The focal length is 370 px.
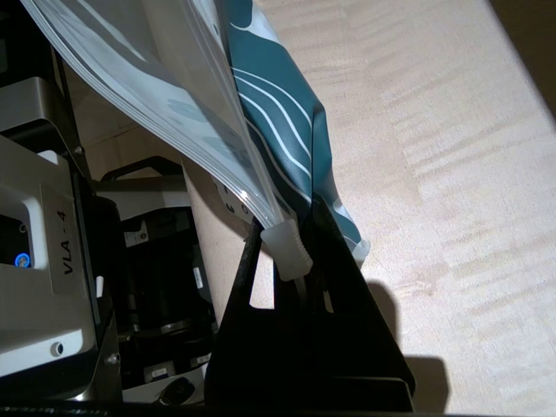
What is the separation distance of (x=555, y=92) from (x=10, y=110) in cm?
43.8

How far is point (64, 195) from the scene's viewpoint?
0.339m

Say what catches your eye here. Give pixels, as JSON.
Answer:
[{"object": "white zip slider", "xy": [285, 251]}, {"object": "printed bag", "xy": [264, 110]}]

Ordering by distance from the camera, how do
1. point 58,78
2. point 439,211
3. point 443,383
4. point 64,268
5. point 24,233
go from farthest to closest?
point 58,78 → point 24,233 → point 64,268 → point 439,211 → point 443,383

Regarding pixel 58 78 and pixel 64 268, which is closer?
pixel 64 268

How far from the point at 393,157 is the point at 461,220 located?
0.048 metres

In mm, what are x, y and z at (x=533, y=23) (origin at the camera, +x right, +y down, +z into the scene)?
(146, -106, 220)

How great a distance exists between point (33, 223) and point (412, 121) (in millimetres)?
291

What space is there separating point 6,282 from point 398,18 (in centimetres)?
30.3

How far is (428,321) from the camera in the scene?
186 mm

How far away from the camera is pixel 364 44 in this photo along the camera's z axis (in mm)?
232

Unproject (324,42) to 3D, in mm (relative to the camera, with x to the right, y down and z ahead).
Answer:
(29, -104, 237)

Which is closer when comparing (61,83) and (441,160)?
(441,160)

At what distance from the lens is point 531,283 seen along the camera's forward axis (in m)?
0.184

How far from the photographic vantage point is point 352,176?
0.693ft

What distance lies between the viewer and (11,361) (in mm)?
299

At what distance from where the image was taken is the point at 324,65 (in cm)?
23.2

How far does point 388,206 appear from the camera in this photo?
0.670 ft
